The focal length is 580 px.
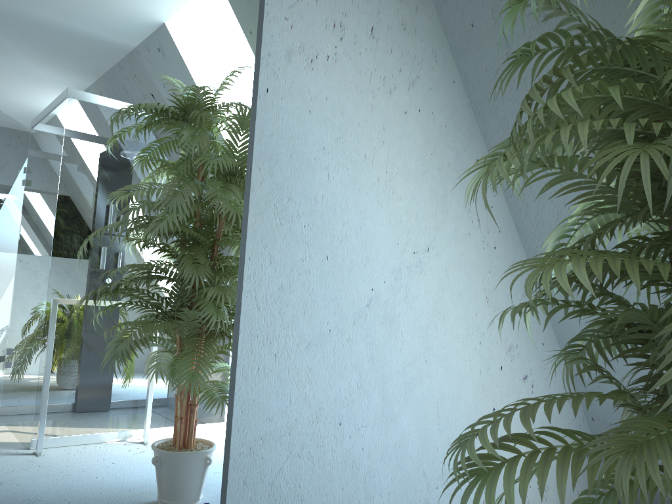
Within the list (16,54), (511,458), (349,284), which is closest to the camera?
(511,458)

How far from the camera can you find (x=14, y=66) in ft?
4.24

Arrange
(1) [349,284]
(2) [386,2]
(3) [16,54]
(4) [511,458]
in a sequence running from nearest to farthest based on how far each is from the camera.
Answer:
(4) [511,458] → (3) [16,54] → (1) [349,284] → (2) [386,2]

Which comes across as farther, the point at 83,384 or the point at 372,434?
the point at 372,434

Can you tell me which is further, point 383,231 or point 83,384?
point 383,231

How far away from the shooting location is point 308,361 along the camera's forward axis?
1.75 metres

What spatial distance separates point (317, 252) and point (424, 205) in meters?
0.51

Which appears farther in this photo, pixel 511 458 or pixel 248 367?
pixel 248 367

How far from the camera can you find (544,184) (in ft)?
7.31

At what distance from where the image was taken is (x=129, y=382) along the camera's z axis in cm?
143

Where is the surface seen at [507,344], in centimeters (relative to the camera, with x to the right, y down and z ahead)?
(70, 38, 237)

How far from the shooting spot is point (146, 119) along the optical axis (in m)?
1.48

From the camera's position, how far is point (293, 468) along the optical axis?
1.70 meters

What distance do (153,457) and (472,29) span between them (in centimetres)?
174

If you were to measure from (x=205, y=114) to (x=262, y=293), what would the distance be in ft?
1.70

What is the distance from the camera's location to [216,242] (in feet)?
5.21

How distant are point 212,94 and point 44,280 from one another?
65 centimetres

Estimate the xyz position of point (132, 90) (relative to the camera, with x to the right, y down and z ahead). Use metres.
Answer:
(-0.51, -0.40, 1.45)

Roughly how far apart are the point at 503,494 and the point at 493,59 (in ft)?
5.03

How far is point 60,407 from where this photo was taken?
1331 mm

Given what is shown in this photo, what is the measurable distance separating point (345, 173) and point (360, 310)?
0.44m

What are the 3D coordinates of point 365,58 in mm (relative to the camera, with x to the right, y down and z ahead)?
(99, -640, 1927)

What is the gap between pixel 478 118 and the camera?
228 centimetres
